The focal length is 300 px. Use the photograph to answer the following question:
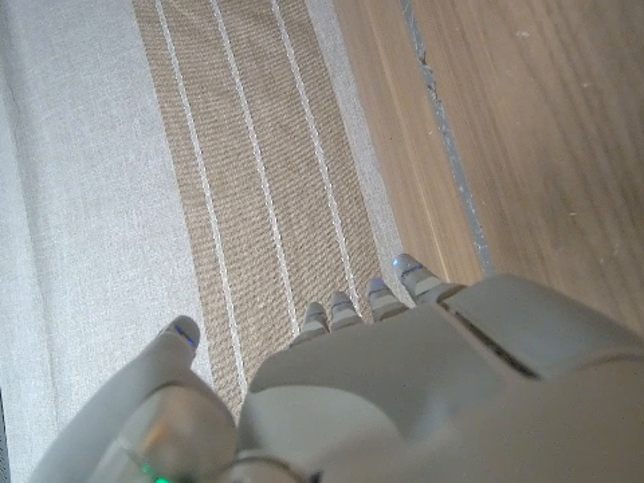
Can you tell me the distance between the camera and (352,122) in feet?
1.77

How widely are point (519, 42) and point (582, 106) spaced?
0.151ft

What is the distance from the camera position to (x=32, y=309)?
1.744ft

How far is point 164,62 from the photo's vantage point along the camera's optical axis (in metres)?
0.56

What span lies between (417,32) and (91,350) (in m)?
0.67

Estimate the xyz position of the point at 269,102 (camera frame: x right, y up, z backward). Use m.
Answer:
(-0.100, 0.235, -0.548)

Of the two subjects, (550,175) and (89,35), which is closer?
(550,175)

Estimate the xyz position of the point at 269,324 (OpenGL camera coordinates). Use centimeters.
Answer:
(-9.4, -13.2, -50.9)

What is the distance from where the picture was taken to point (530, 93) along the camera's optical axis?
0.531ft

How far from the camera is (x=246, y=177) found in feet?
1.76

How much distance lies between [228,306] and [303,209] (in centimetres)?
20.7

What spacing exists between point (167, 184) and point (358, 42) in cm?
39.6

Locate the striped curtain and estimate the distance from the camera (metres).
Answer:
(256, 148), 0.540 metres

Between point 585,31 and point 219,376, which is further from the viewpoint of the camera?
point 219,376

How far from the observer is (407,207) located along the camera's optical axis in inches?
16.78

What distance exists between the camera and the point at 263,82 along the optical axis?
21.73 inches

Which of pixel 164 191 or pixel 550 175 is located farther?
pixel 164 191

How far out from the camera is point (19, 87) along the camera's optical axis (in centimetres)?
58.0
